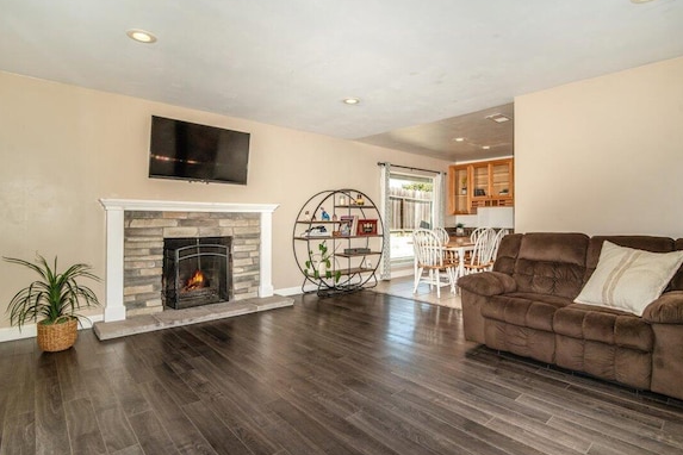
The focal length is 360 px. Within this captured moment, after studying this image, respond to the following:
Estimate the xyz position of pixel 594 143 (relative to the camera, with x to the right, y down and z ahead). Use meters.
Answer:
(2.42, -0.81, 3.32)

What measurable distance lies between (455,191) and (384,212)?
2.33 m

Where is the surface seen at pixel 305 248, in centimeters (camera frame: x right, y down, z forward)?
(-55, 32, 563)

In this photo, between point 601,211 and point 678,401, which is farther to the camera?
point 601,211

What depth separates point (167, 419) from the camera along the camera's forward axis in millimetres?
2083

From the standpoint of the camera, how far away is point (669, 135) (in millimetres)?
2916

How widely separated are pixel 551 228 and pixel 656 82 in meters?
1.53

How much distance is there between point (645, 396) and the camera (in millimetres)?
2288

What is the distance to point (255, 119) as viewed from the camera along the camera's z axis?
4863 mm

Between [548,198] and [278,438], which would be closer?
[278,438]

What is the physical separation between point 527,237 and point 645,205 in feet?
3.24

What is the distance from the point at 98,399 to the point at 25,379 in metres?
0.78

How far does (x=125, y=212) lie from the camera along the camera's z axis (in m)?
3.95

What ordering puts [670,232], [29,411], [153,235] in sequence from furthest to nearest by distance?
[153,235] > [670,232] > [29,411]

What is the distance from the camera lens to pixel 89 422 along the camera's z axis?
6.83 feet

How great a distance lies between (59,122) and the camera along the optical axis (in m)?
3.62

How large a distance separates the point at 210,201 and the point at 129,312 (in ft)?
5.03

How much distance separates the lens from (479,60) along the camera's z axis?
9.58 ft

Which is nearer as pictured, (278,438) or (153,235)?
(278,438)

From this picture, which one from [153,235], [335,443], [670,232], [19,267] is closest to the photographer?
[335,443]

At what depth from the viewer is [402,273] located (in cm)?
720

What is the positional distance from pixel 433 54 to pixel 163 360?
10.8 ft

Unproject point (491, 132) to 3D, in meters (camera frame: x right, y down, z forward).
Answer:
(2.37, -1.50, 5.52)
